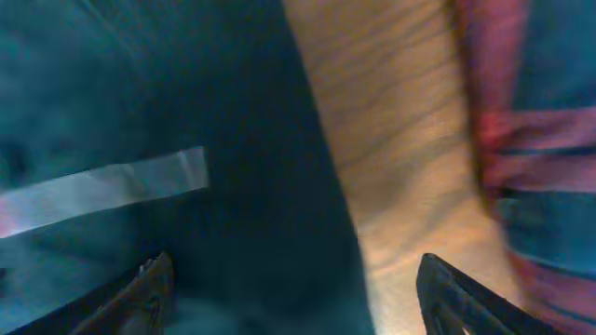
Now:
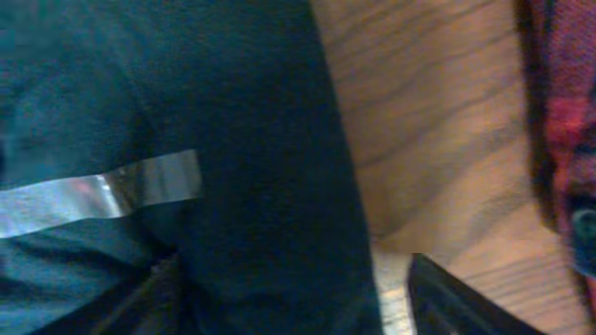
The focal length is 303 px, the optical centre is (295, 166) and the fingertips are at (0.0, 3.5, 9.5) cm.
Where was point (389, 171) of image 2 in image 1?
[361, 172]
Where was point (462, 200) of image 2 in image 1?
[419, 195]
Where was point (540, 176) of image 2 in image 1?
[478, 174]
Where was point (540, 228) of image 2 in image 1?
[480, 217]
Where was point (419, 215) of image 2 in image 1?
[386, 208]
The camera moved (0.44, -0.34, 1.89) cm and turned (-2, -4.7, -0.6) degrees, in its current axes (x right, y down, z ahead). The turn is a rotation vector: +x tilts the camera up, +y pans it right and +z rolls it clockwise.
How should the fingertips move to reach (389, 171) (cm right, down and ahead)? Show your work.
Match in image 1: (361, 172)
Lens distortion: small
With the camera's turn undone = (361, 172) rotated by (2, 4.7, 0.6) degrees = (388, 162)
Parallax in y = 162 - 171 = -9 px, too small to triangulate
Estimated depth ~ 10.7 cm
Right of the camera = (x - centre x) * depth / focal length = (389 - 295) * 10.7 / 303 = 3.3 cm
Down from the camera = (y - centre y) * depth / focal length = (171 - 166) * 10.7 / 303 = 0.2 cm
From the fingertips = (right, down, depth) - fingertips = (3.3, 0.2, 10.7) - (0.0, 3.5, 9.5) = (3.3, -3.3, 1.2) cm
Would the fingertips close on that exact spot? no
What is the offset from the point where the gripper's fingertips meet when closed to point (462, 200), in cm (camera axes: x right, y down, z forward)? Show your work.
Match in image 1: (419, 195)
Lens distortion: small
With the camera's turn undone = (419, 195) rotated by (2, 4.7, 0.6) degrees = (448, 187)
Parallax in x = 448 - 462 = -14 px
Pixels from centre = 448 - 295 = 153 px
Depth = (focal length * move right - pixels from centre * move ahead) / parallax = (303 * 0.44 - 153 * 1.89) / (-14) = (133.32 - 289.17) / (-14) = -155.85 / (-14) = 11.1 cm
Right of the camera = (x - centre x) * depth / focal length = (462 - 295) * 11.1 / 303 = 6.1 cm
Down from the camera = (y - centre y) * depth / focal length = (200 - 166) * 11.1 / 303 = 1.2 cm
From the fingertips = (right, down, depth) - fingertips = (6.1, 1.2, 11.1) - (0.0, 3.5, 9.5) = (6.1, -2.3, 1.6) cm
Would the fingertips close on that exact spot? no
